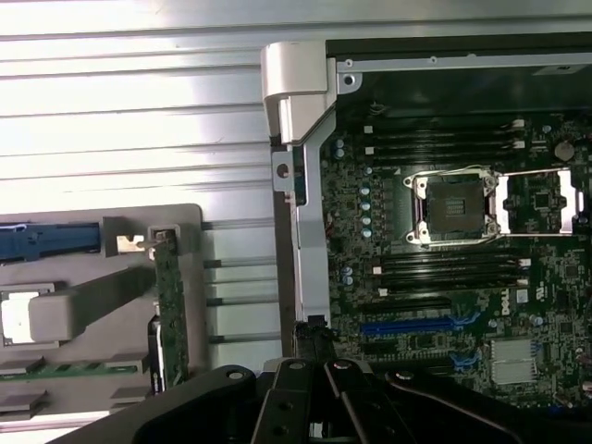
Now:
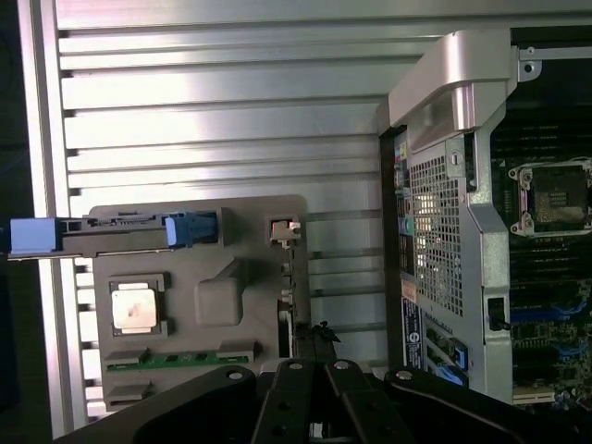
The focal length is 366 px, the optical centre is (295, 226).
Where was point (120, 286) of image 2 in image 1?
[11, 295]
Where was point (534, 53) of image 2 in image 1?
[352, 65]
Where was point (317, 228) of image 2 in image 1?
[217, 236]
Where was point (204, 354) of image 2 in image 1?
[97, 363]
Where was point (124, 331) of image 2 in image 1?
[14, 341]
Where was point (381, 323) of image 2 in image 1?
[277, 332]
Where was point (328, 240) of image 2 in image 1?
[229, 249]
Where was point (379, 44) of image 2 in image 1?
hidden
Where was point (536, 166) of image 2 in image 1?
[432, 175]
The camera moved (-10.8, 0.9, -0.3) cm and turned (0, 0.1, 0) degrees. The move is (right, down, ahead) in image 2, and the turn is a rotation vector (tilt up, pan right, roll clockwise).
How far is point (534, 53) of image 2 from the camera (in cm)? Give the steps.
In image 1: (352, 65)
Lens distortion: small
Without the rotation = (352, 65) rotated by (0, -0.1, 0) degrees = (351, 65)
Disparity in x = 351 - 534 = -183 px
Pixels from centre = 351 - 295 = 56 px
Depth = (focal length · move right - pixels from centre · move ahead) / disparity = (366 · (-10.8) - 56 · (-0.3)) / (-183) = (-3952.8 - (-16.8)) / (-183) = -3936 / (-183) = 21.5 cm
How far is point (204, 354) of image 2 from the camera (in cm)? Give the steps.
In image 1: (97, 363)
Lens distortion: small
Without the rotation = (97, 363) rotated by (0, -0.1, 0) degrees = (96, 363)
Disparity in x = 96 - 204 = -108 px
Pixels from centre = 96 - 295 = -199 px
Depth = (focal length · move right - pixels from centre · move ahead) / disparity = (366 · (-10.8) - (-199) · (-0.3)) / (-108) = (-3952.8 - 59.7) / (-108) = -4012.5 / (-108) = 37.2 cm
